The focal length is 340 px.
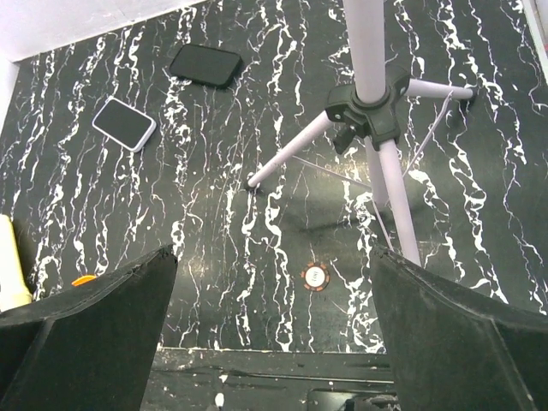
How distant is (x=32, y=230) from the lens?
2.231 ft

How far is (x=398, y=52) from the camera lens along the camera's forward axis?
0.536 meters

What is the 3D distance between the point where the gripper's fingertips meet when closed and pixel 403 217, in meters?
0.159

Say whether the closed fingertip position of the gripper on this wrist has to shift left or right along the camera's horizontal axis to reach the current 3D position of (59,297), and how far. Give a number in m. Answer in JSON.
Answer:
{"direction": "left", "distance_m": 0.055}

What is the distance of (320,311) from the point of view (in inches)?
17.97

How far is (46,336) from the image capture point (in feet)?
0.216

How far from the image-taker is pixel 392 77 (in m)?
0.228

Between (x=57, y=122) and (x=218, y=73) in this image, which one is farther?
(x=57, y=122)

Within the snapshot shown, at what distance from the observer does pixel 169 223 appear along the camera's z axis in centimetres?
57.7

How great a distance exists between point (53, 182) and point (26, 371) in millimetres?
772

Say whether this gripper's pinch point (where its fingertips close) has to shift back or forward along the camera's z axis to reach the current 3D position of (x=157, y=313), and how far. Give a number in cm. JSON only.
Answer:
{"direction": "back", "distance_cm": 2.2}

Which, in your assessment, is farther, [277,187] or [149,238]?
[149,238]

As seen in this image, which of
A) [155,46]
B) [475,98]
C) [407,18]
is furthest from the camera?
[155,46]

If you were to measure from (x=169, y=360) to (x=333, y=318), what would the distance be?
0.260 metres

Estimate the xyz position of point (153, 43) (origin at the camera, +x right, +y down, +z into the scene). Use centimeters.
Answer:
(-26.6, -36.5, 73.4)

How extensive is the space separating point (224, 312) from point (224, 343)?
0.145 feet

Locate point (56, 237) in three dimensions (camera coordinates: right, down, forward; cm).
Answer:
(-42.6, 5.6, 65.2)

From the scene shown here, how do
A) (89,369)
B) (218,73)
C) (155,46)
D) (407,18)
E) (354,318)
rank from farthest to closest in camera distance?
(155,46) → (218,73) → (407,18) → (354,318) → (89,369)

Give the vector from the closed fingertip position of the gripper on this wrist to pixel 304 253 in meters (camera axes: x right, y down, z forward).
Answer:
(0.045, 0.045, 0.338)

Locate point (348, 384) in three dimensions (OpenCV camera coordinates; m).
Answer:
(0.094, 0.222, 0.421)

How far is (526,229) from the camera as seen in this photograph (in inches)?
16.04

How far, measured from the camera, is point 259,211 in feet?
1.739

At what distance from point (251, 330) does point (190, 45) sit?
0.563 m

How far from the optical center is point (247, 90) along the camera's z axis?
24.01 inches

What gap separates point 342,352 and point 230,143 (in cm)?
37.5

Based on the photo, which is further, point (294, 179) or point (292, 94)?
point (292, 94)

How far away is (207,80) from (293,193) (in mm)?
292
